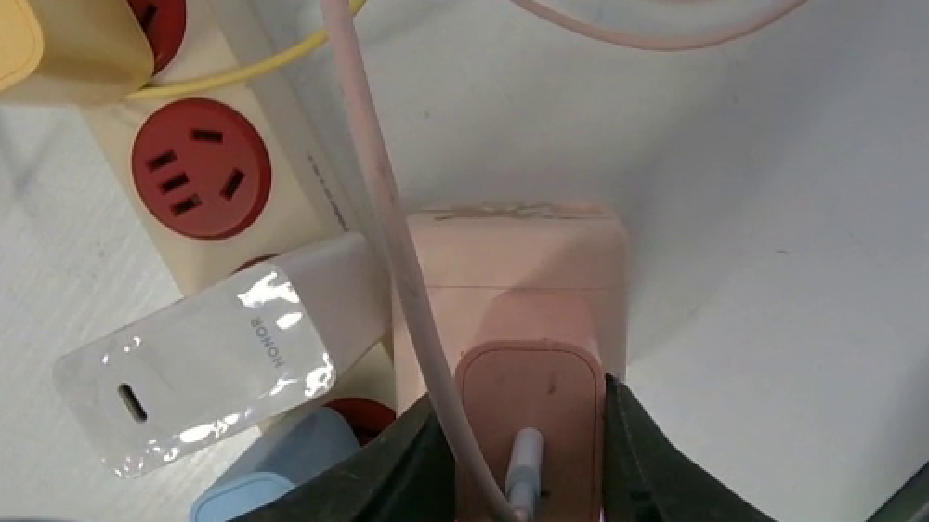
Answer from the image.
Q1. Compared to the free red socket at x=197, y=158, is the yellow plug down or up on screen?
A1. Up

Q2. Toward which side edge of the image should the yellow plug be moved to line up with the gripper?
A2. Right

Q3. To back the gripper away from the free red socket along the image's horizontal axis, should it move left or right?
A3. Right

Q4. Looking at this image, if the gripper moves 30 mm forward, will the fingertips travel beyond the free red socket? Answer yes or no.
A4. No

